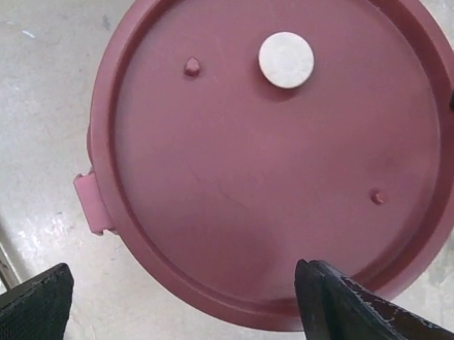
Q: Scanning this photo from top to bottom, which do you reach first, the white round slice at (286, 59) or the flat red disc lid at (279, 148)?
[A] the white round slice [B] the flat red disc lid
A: [A]
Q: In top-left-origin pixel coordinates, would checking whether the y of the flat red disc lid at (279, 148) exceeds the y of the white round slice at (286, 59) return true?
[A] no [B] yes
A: [B]
